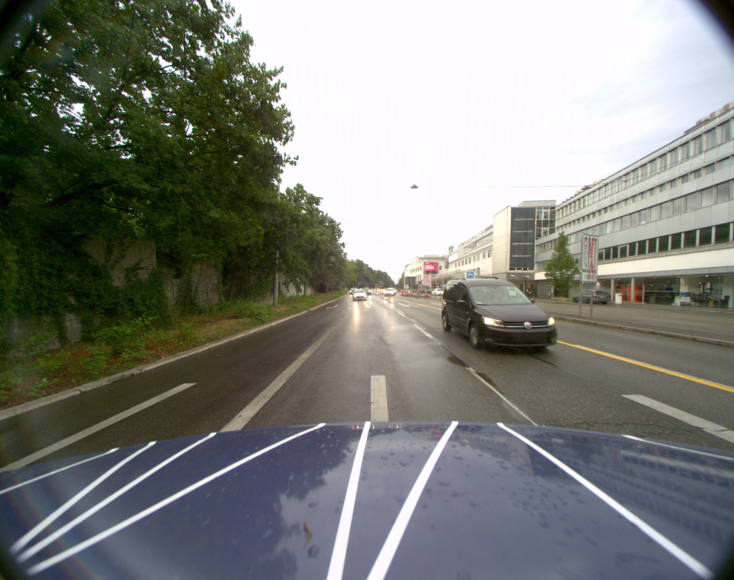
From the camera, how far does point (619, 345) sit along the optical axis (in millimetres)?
7024

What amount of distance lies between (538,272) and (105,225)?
202 ft

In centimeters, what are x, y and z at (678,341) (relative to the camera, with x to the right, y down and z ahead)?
(854, 135, 711)

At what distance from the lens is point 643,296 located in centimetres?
2959

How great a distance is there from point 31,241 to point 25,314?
1.77m

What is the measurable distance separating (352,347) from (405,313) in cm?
951

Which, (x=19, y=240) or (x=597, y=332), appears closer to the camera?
(x=19, y=240)

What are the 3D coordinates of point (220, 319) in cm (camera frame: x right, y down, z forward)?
(-695, 124, 1209)

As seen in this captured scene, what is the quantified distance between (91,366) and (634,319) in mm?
20726

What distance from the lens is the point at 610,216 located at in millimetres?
33688

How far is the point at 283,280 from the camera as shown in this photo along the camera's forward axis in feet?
86.4

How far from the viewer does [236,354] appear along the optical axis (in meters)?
7.27

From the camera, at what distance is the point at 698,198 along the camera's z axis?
23541 millimetres

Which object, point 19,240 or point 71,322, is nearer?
point 19,240

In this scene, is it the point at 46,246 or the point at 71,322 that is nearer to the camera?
the point at 46,246

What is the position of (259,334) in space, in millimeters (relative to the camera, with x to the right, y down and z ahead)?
(-4322, 1655, 10259)

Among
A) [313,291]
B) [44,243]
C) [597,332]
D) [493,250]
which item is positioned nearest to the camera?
[44,243]

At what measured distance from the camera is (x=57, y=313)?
22.6 ft

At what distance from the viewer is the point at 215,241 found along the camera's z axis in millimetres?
8636

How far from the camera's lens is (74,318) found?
23.9 ft

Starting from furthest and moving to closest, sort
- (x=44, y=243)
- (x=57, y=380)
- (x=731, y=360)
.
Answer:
(x=44, y=243)
(x=731, y=360)
(x=57, y=380)

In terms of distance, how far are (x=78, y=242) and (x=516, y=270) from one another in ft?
200

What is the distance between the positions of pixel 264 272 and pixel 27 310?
12945 millimetres
